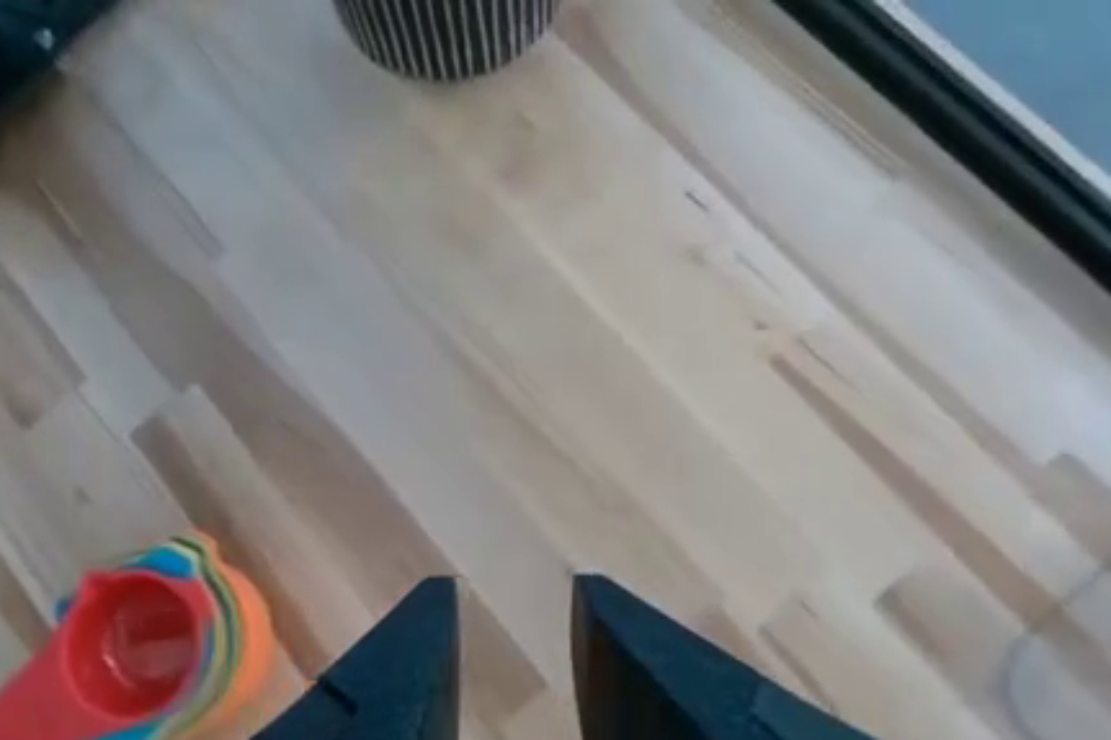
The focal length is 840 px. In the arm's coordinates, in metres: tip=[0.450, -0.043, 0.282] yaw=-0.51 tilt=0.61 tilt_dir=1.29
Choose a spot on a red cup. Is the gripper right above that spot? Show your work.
Red cup: at (109, 674)
Spot straight below the gripper: (565, 651)
Error right in the picture: about -0.188 m
Error up in the picture: about -0.011 m
Picture right, in the arm's axes = (cos(yaw), sin(yaw)) = (cos(-0.51), sin(-0.51)) = (0.873, -0.488)
Picture up, in the arm's axes = (-sin(yaw), cos(yaw)) = (0.488, 0.873)
Move = error right * picture right + error up * picture up = -0.188 * (0.873, -0.488) + (-0.011) * (0.488, 0.873) = (-0.169, 0.082) m
Goal = tip + move = (0.450, -0.043) + (-0.169, 0.082) = (0.281, 0.039) m
Length of the move = sqrt((-0.169)^2 + 0.082^2) = 0.188 m
Lined up (within 0.02 m)? 0.188 >= 0.02, so no
